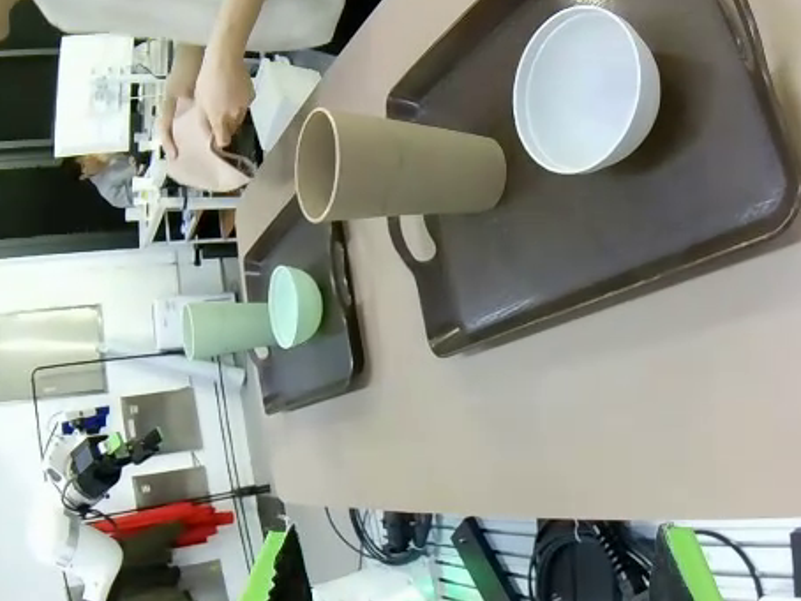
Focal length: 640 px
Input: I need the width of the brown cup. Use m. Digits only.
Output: 0.071
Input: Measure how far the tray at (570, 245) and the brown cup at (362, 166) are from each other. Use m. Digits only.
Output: 0.168
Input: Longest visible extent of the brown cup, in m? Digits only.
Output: 0.174
